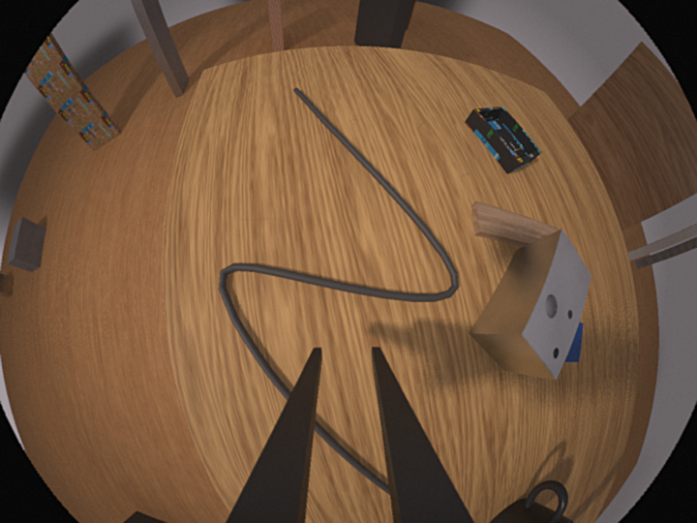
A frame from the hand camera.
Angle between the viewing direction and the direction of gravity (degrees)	15°
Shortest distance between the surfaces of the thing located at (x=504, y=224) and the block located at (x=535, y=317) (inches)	0.2in
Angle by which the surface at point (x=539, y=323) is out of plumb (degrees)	90°
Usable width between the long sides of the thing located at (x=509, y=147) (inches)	2.2in
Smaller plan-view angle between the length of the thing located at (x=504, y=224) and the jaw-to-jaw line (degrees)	7°
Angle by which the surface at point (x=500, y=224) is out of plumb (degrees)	90°
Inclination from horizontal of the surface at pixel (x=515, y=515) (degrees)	83°
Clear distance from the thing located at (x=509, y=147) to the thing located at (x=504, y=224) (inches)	1.9in
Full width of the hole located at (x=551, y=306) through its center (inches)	0.5in
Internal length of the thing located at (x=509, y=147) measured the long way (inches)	2.4in
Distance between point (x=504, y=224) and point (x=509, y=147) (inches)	3.3in
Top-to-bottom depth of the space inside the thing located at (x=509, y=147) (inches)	0.6in
